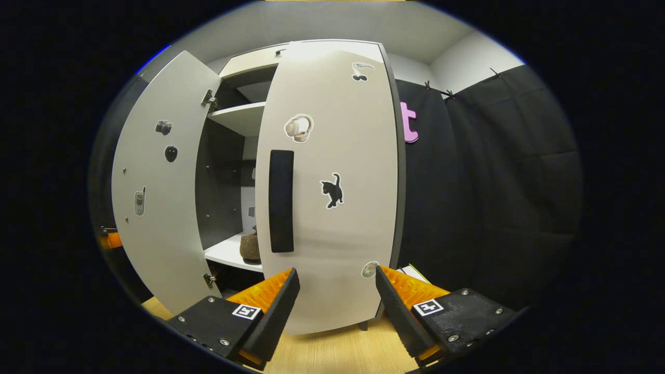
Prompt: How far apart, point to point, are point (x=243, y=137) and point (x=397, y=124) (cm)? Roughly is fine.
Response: 59 cm

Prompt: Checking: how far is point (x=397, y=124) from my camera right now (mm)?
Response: 303 mm

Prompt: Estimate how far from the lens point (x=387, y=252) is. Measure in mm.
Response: 298 mm

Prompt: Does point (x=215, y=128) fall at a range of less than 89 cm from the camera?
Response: yes

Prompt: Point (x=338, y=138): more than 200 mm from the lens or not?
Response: yes

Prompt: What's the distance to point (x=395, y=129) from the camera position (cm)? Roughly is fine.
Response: 30 cm

